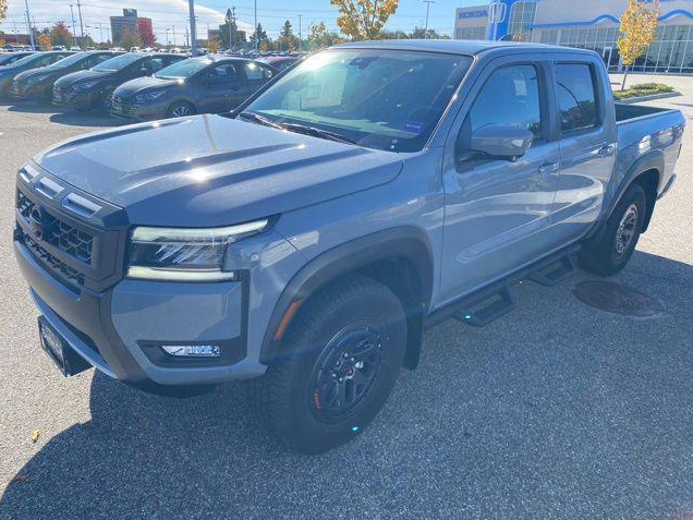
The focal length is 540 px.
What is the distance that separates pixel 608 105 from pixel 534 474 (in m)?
2.92

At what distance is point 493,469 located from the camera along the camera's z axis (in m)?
2.61

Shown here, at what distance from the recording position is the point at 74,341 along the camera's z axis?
2.32 m

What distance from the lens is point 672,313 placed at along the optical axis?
4.28 meters

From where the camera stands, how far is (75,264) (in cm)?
211

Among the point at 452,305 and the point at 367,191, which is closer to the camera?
the point at 367,191

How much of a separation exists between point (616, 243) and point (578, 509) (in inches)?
118

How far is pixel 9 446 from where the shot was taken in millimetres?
2612

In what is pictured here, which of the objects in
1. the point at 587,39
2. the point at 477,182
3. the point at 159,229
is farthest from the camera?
the point at 587,39

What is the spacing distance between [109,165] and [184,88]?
1015 centimetres

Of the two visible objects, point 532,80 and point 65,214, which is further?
point 532,80

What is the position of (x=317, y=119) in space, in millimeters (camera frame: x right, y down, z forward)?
(-169, -821, 3151)

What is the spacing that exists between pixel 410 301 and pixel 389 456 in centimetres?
78

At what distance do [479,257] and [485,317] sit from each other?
47 centimetres

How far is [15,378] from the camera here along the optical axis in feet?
10.2

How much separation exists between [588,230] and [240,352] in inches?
133

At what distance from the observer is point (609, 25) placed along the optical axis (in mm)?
49147

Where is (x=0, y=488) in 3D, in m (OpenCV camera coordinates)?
(-1.52, 1.01, 2.37)

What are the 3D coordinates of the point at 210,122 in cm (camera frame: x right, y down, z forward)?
(-82, -83, 328)

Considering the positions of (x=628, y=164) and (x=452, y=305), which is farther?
(x=628, y=164)

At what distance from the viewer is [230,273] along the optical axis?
1988mm

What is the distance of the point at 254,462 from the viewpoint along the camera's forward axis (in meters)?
2.59

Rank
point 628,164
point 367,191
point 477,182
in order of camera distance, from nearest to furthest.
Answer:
point 367,191 < point 477,182 < point 628,164
